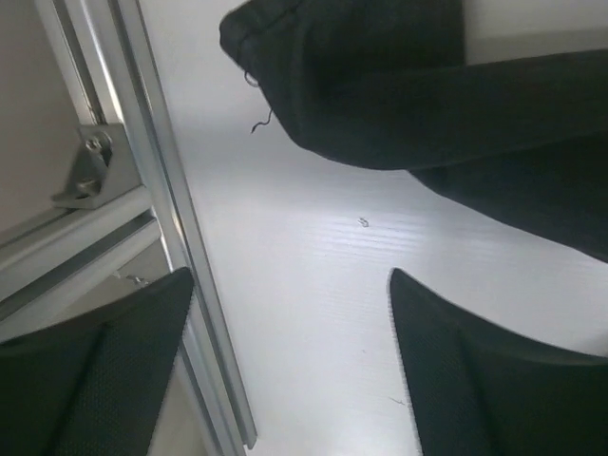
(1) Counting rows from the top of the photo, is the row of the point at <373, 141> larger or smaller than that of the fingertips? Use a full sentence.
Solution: The row number is smaller for the point at <373, 141>.
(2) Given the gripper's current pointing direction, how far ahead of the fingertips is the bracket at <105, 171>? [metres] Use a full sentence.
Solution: The forward offset of the bracket at <105, 171> from the gripper's fingertips along the approach axis is 0.083 m.
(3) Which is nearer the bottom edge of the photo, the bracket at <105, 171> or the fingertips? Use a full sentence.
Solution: The fingertips are closer to the bottom edge than the bracket at <105, 171>.
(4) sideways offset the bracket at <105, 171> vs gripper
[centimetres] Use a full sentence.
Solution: Compared with the fingertips, the bracket at <105, 171> sits off to the side by 11.2 cm left.
